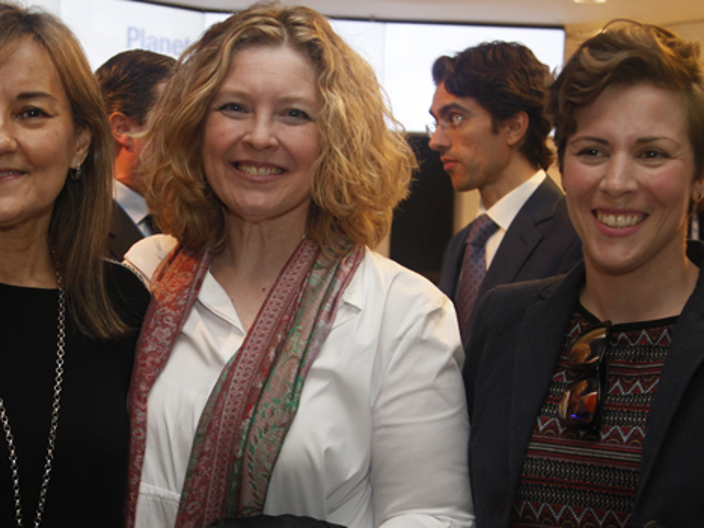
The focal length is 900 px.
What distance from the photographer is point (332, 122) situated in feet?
5.53

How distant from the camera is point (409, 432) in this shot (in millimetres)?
1577

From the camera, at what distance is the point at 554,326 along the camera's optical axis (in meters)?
1.67

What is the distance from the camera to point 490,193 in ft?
10.9

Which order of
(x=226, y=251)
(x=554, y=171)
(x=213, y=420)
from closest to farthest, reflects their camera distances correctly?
(x=213, y=420) → (x=226, y=251) → (x=554, y=171)

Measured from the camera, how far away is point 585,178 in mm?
1629

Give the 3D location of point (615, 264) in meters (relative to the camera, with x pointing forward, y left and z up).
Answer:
(1.59, -0.46, 0.00)

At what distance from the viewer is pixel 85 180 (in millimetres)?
1706

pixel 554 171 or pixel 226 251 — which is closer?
pixel 226 251

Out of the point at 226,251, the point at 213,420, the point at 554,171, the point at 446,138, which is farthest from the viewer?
the point at 554,171

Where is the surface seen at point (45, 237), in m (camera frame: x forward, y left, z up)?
(1.66, 0.57, 0.05)

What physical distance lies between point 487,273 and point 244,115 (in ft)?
4.48

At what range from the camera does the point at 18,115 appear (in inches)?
60.0

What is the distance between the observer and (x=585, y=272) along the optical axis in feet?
5.76

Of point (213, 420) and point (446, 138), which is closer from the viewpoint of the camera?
point (213, 420)

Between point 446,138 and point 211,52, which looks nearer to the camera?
point 211,52

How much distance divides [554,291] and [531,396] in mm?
233

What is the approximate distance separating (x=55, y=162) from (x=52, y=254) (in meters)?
0.20

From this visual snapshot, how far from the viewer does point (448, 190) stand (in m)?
8.40

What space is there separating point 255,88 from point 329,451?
675 millimetres

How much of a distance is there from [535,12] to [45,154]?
728 cm

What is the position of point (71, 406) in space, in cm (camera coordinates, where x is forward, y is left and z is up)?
(152, 48, -24)

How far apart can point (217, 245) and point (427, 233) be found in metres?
6.68
